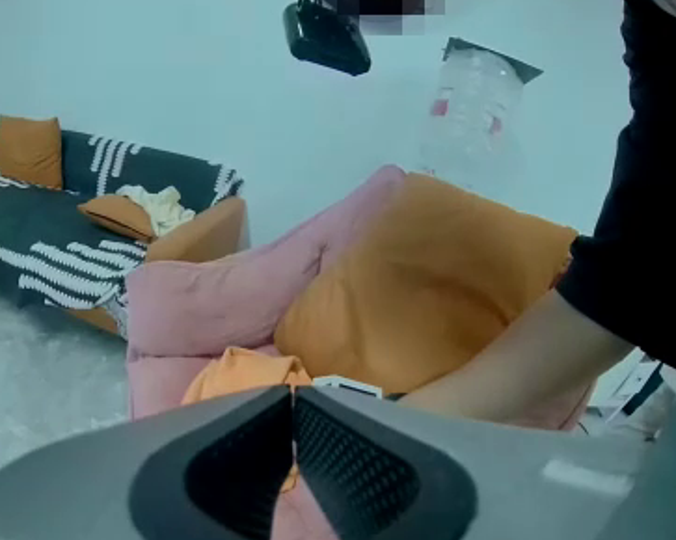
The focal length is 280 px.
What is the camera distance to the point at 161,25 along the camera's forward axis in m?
0.78

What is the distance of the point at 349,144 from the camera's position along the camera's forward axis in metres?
1.09

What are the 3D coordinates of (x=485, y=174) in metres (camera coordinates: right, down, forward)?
(0.526, -0.326, 0.923)

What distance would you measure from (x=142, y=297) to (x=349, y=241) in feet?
1.47

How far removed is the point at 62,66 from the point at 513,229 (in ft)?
6.33

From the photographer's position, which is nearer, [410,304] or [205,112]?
[410,304]

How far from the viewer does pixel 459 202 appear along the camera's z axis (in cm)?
53.9

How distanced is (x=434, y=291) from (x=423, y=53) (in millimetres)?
1014

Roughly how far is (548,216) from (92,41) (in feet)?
7.82

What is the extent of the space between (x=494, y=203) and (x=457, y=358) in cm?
30.1

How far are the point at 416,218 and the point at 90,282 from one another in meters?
0.85

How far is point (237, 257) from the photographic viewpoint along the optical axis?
0.56 m

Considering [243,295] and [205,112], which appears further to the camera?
[205,112]

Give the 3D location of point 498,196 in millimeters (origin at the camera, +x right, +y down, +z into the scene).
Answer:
(743, -323, 1210)

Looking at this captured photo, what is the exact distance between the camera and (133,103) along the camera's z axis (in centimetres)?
92.8

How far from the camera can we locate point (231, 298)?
1.661 ft

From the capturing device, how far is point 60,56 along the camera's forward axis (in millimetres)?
744

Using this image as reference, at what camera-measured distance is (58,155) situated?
2.821 ft

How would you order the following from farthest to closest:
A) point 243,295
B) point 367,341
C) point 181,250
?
point 181,250 → point 243,295 → point 367,341

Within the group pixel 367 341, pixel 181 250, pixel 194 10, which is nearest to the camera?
pixel 367 341

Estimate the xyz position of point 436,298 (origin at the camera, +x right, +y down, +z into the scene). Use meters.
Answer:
(0.164, 0.049, 0.465)

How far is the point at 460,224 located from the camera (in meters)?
0.51

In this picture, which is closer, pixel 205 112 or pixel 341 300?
pixel 341 300
